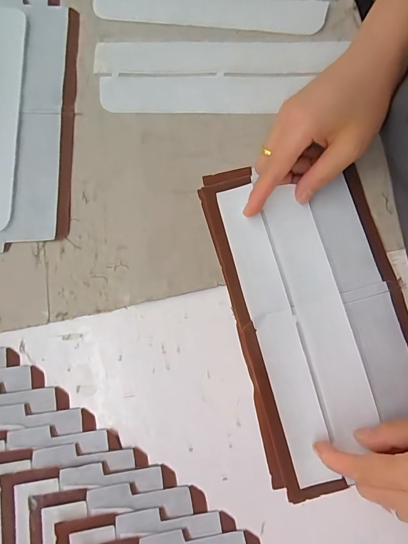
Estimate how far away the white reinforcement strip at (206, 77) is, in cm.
32.1
